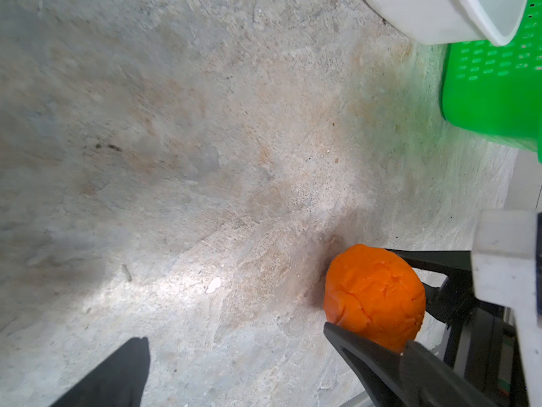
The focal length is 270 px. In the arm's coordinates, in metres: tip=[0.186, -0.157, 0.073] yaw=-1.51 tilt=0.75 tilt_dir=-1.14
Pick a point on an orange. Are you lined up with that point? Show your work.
Orange: pixel (376, 298)
Spot straight below the gripper: (198, 273)
Error right in the image ≈ 0.091 m
Error up in the image ≈ -0.029 m
Image right, in the arm's axes = (cos(yaw), sin(yaw)) = (cos(-1.51), sin(-1.51)) = (0.061, -0.998)
Image up, in the arm's axes = (-sin(yaw), cos(yaw)) = (0.998, 0.061)
Move = error right × image right + error up × image up = 0.091 × (0.061, -0.998) + (-0.029) × (0.998, 0.061) = (-0.023, -0.093) m
Target = tip + move = (0.186, -0.157) + (-0.023, -0.093) = (0.163, -0.250) m
Distance to move = √((-0.023)² + (-0.093)²) = 0.096 m
Lined up (within 0.02 m)? 0.096 ≥ 0.02, so no
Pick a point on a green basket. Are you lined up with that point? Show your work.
Green basket: pixel (518, 90)
Spot straight below the gripper: (198, 273)
Error right in the image ≈ 0.254 m
Error up in the image ≈ 0.096 m
Image right, in the arm's axes = (cos(yaw), sin(yaw)) = (cos(-1.51), sin(-1.51)) = (0.061, -0.998)
Image up, in the arm's axes = (-sin(yaw), cos(yaw)) = (0.998, 0.061)
Move = error right × image right + error up × image up = 0.254 × (0.061, -0.998) + 0.096 × (0.998, 0.061) = (0.111, -0.248) m
Target = tip + move = (0.186, -0.157) + (0.111, -0.248) = (0.297, -0.405) m
Distance to move = √(0.111² + (-0.248)²) = 0.272 m
Lined up (within 0.02 m)? 0.272 ≥ 0.02, so no
